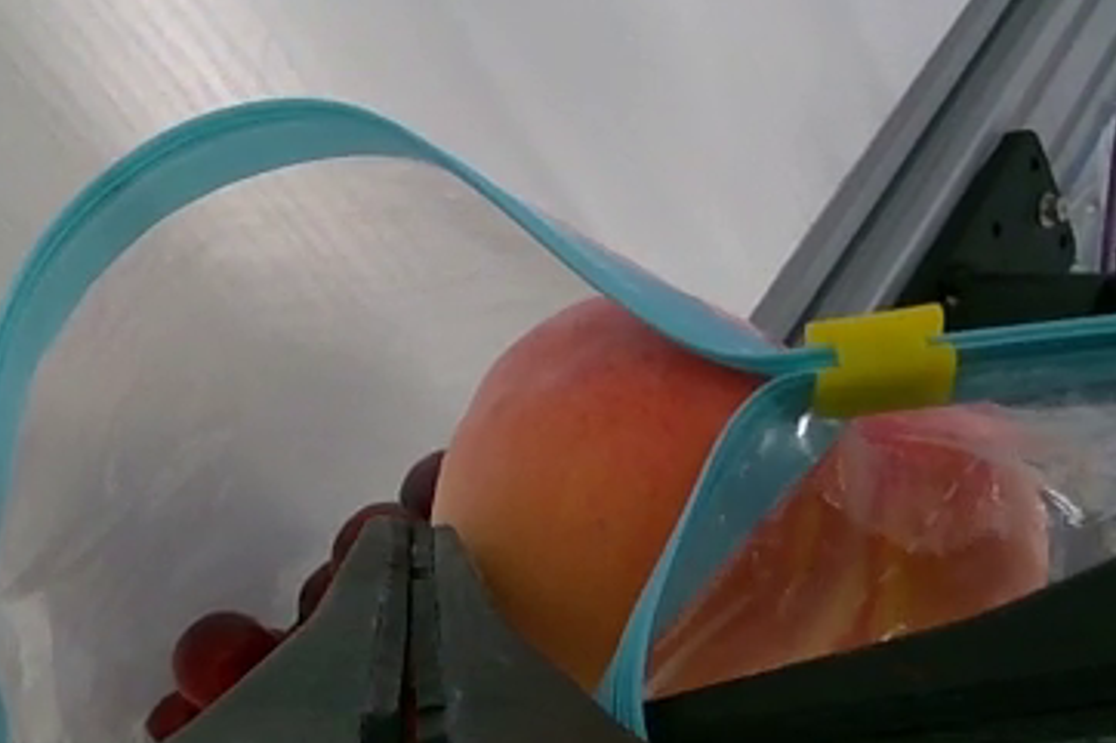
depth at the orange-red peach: 0.138m
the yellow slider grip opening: 0.014m
